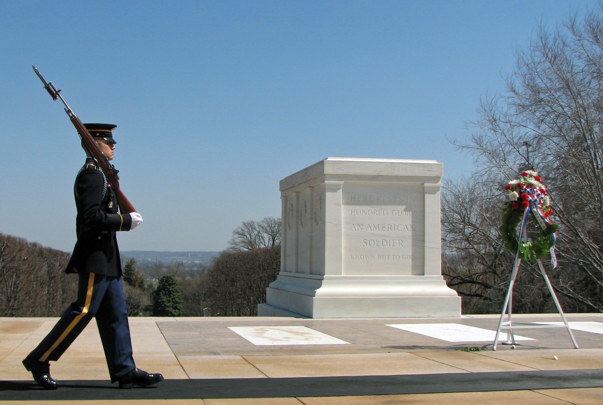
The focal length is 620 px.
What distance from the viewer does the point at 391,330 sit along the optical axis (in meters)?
8.80

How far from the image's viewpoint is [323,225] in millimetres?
11281

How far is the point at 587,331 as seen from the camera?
8961 millimetres

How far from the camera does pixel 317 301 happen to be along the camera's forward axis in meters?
10.6

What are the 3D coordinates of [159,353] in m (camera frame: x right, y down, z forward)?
(-1.45, 1.54, 6.35)

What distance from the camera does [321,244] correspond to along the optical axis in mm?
11328

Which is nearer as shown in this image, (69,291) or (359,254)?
(359,254)

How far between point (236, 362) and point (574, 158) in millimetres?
15164

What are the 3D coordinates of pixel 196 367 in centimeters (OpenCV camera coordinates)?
(-93, 147, 552)

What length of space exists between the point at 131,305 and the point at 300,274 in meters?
49.8

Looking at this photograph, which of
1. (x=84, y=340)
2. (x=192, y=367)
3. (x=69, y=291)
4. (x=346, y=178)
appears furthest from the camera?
(x=69, y=291)

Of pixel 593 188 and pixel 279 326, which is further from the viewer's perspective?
pixel 593 188

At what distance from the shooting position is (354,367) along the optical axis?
5.70 m

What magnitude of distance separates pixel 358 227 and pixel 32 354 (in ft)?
24.9

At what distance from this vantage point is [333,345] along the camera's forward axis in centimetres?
714

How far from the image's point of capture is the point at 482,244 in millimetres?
25125

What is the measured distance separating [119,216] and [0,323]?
5.26m

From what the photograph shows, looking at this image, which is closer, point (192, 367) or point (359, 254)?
point (192, 367)

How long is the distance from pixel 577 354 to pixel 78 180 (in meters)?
5.38

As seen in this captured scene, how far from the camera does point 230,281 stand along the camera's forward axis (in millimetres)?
47344

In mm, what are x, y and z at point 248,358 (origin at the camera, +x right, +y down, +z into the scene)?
(-522, 1535, 6113)

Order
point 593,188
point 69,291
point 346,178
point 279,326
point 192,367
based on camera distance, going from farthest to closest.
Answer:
point 69,291
point 593,188
point 346,178
point 279,326
point 192,367

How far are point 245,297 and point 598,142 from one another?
3120 centimetres
